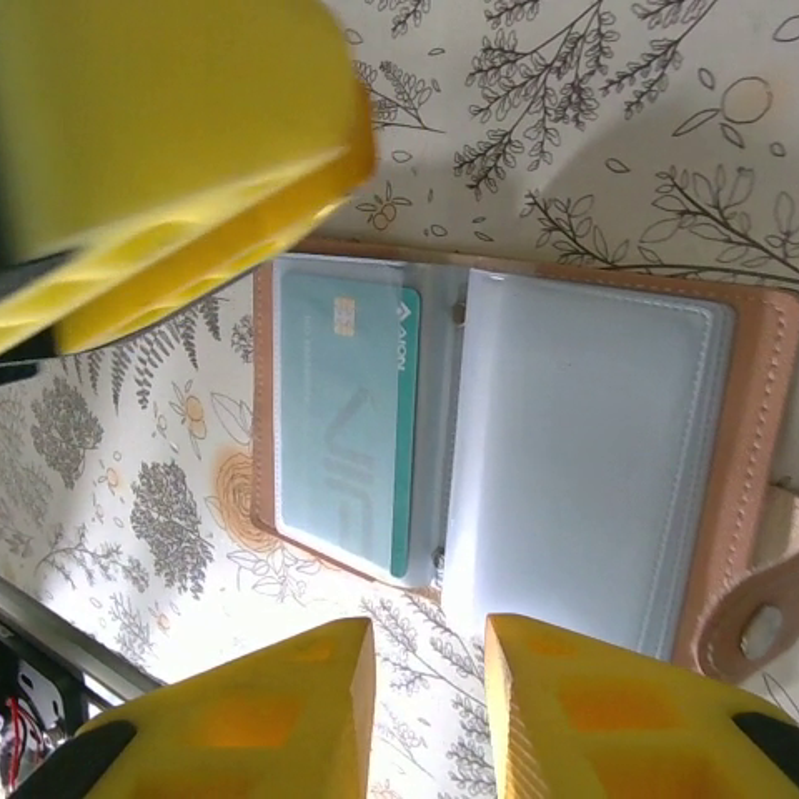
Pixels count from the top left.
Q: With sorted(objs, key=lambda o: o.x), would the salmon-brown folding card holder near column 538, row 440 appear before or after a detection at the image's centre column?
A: After.
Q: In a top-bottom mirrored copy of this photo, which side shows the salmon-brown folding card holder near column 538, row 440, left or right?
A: Right.
